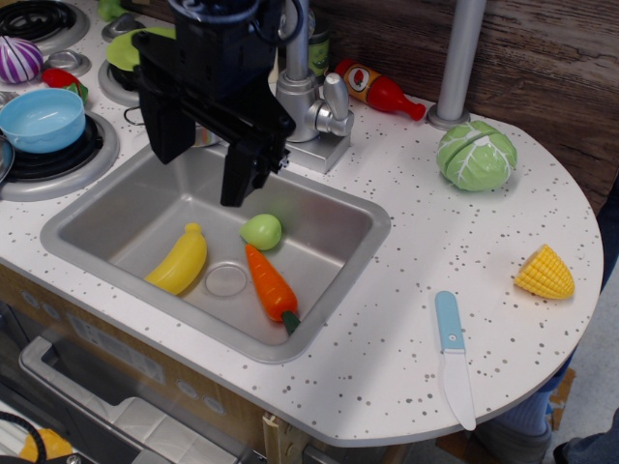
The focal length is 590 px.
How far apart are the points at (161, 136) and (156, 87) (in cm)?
3.4
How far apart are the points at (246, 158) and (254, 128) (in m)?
0.016
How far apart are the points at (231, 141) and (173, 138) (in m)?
0.068
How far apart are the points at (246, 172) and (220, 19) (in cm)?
7.8
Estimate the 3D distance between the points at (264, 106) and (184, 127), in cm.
8.1
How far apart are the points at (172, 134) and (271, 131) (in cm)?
8.8
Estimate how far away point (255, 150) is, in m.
0.291
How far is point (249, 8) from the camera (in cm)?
25.8
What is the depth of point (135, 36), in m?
0.306
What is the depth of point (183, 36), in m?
0.273
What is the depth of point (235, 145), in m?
0.291
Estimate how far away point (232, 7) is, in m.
0.253
